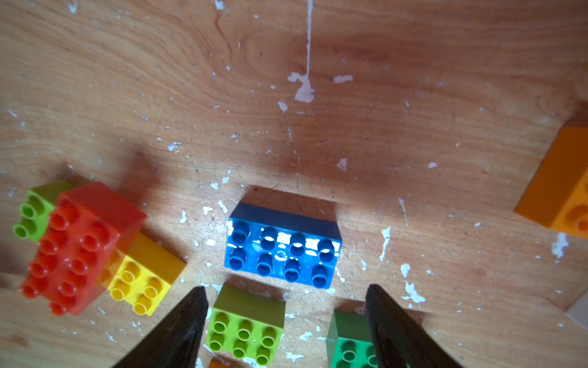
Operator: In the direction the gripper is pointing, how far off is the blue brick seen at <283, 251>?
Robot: Around 1.0 in
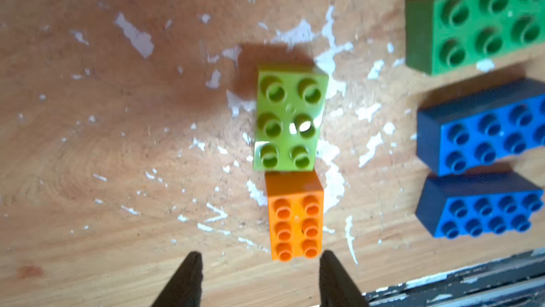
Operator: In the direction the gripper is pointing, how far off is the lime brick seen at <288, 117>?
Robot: Around 1.5 in
